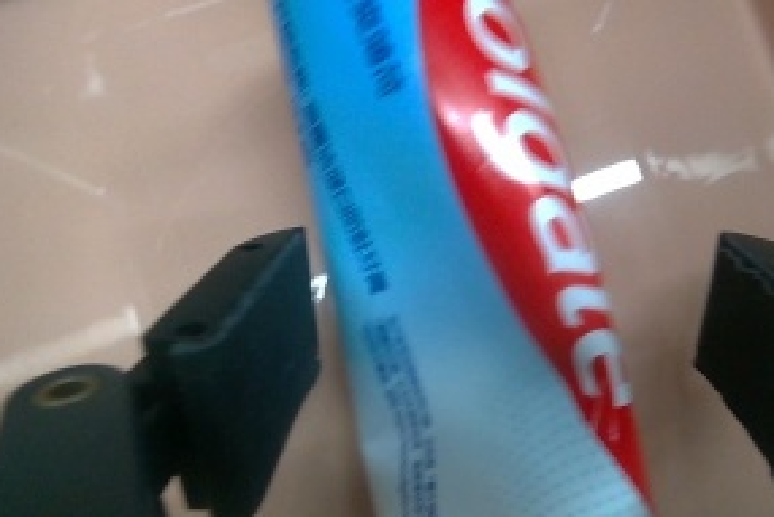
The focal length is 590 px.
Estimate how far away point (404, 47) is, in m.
0.078
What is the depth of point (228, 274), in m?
0.089
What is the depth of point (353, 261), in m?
0.087
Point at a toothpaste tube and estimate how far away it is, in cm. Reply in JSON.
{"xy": [485, 353], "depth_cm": 8.0}
